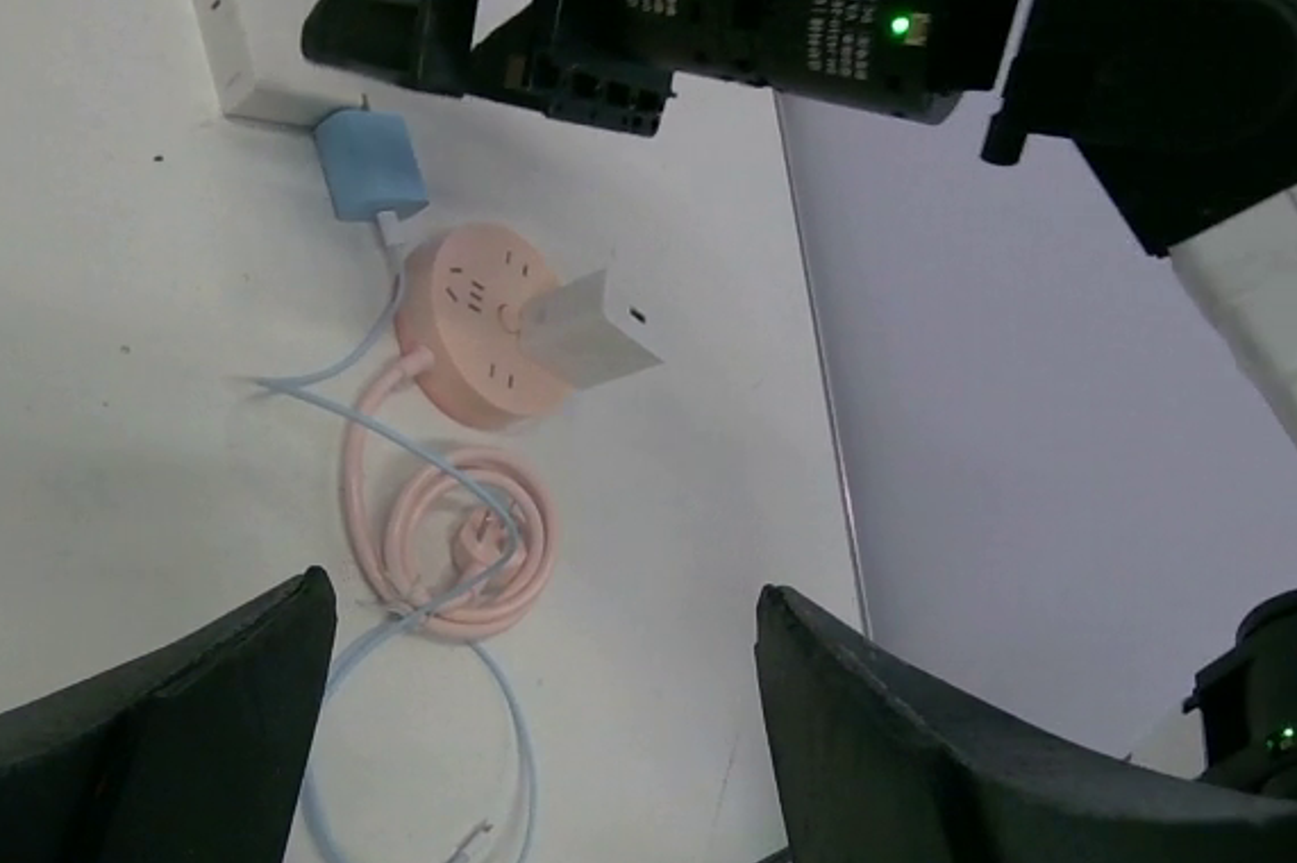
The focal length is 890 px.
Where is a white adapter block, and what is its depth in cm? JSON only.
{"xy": [584, 330], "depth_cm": 42.6}
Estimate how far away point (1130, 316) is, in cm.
70.6
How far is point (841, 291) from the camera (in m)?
0.865
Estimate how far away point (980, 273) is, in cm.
78.2
